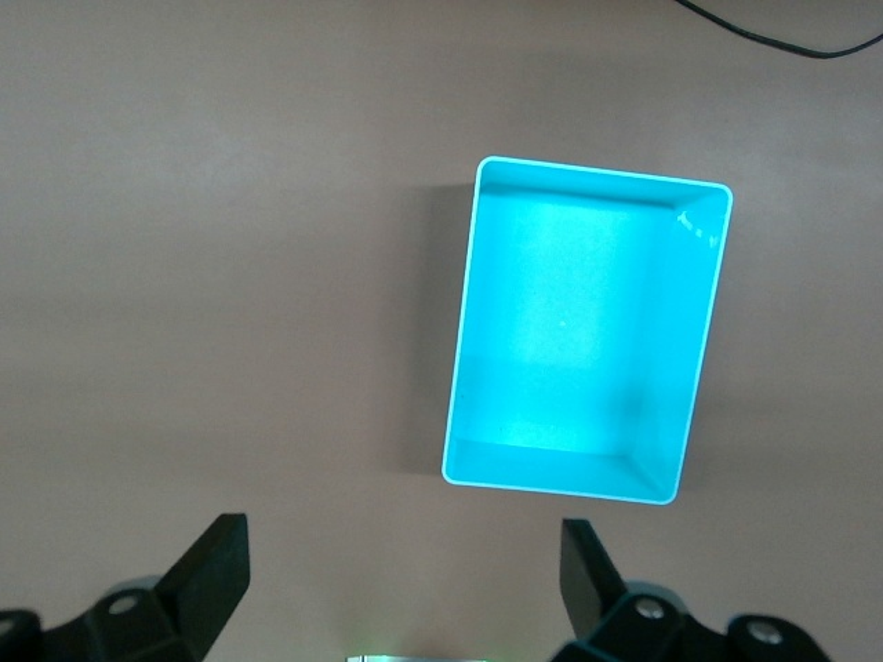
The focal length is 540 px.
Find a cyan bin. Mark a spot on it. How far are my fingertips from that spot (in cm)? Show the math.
Where the fingertips would meet: at (409, 527), depth: about 16.4 cm
Cyan bin: at (581, 316), depth: about 61.5 cm
Forward = object depth - fingertip depth = 61.5 - 16.4 = 45.1 cm
Right of the fingertips: about 16.8 cm
Down from the fingertips: about -7.9 cm
Straight-line distance = sqrt(forward^2 + right^2 + down^2) = sqrt(45.1^2 + 16.8^2 + (-7.9)^2) = 48.8 cm
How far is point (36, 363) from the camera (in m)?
0.622
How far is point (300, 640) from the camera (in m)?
0.680
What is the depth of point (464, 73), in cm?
57.3
